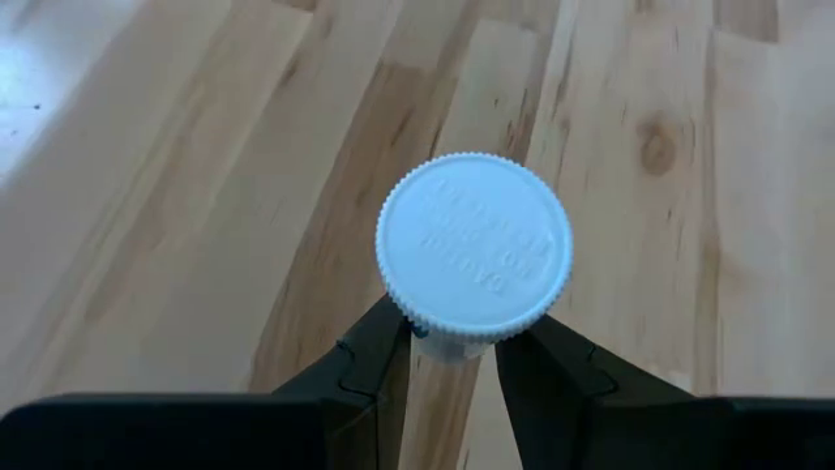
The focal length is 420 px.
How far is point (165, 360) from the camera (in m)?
0.163
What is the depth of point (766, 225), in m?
0.205
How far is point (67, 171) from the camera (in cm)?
18.8
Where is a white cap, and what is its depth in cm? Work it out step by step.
Location: (474, 229)
Opposite edges: (412, 170), (534, 322)
Apparent size = √((534 - 412)² + (322 - 170)²) = 195 px
Actual size ≈ 3.1 cm
Distance = focal length · actual size / apparent size = 420 · 3.1 / 195 = 6.7 cm
